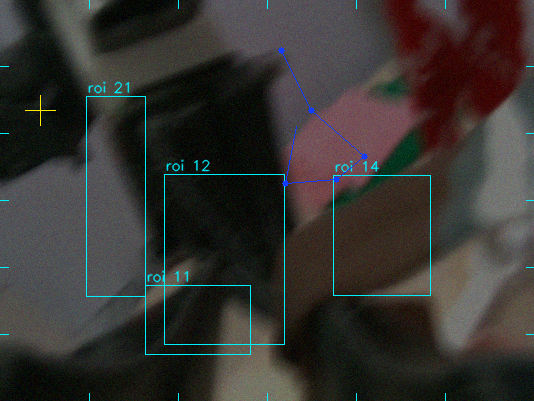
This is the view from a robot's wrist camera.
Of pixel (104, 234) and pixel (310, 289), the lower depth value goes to pixel (310, 289).
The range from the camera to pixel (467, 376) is 4.6 centimeters.
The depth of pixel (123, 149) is 16.1 centimeters.
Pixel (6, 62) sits 24.2 centimeters from the camera.
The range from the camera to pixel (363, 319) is 9.5 centimeters.
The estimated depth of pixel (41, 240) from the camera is 78.2 centimeters.
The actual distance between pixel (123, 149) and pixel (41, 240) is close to 71.7 centimeters.
